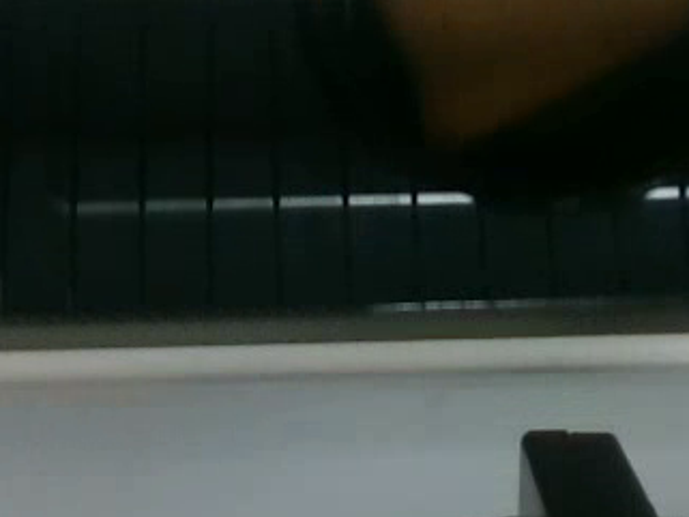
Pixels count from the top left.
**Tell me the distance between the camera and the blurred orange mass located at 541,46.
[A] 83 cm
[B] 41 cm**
[B] 41 cm

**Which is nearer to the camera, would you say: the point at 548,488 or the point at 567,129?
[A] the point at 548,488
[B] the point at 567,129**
[A] the point at 548,488

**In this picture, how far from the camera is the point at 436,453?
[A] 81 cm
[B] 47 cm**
[B] 47 cm

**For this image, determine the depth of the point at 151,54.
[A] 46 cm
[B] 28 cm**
[A] 46 cm

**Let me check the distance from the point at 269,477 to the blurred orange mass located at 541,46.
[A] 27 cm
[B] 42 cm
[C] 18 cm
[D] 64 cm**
[C] 18 cm

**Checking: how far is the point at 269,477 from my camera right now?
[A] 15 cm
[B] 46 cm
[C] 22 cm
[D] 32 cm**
[B] 46 cm

